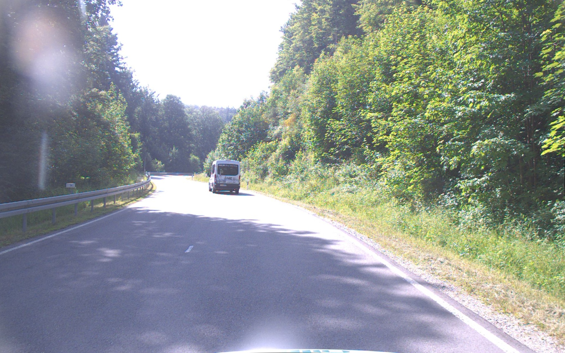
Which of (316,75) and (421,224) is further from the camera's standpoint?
(316,75)

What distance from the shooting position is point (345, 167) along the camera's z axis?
29757 mm

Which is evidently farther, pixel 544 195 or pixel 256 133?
pixel 256 133

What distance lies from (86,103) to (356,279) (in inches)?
1693

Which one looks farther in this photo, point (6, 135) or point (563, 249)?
point (6, 135)

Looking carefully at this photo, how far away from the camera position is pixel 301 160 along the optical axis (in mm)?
40879

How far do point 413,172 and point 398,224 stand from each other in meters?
4.69

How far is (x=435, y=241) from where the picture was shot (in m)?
12.2

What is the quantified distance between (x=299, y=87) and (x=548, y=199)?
217ft

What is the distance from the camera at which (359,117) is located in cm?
3071

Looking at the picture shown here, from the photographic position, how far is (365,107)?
99.7 ft

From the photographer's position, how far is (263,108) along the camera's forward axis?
259 feet

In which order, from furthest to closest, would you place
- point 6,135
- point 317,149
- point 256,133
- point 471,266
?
point 256,133 > point 317,149 > point 6,135 > point 471,266

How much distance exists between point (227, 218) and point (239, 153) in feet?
197

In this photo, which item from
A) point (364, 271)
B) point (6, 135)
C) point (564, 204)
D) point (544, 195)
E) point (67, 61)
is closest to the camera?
point (364, 271)

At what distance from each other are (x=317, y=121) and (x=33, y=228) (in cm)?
2729

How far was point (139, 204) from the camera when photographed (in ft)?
76.2

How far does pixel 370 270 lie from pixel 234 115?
7176 centimetres

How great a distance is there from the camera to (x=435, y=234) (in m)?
12.7

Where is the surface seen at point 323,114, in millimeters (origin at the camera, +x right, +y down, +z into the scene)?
(2887, -4468, 37609)

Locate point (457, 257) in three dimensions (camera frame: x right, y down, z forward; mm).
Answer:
(3356, 1572, 9383)

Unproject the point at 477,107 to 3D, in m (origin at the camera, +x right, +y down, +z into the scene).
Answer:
(4.86, -1.60, 12.14)

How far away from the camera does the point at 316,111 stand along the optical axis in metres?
39.2
